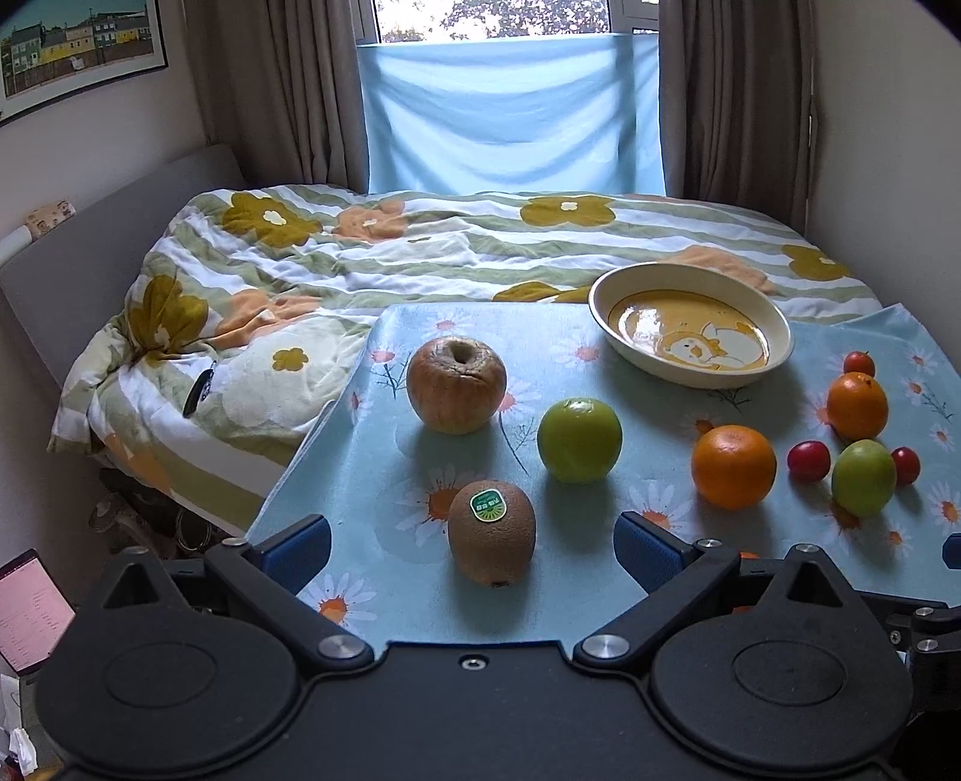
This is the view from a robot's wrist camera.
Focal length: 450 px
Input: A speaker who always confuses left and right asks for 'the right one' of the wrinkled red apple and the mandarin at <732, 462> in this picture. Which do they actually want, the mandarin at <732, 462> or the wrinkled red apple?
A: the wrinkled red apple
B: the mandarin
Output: A
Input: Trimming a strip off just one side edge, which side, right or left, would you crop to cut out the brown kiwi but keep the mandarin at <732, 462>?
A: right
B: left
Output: B
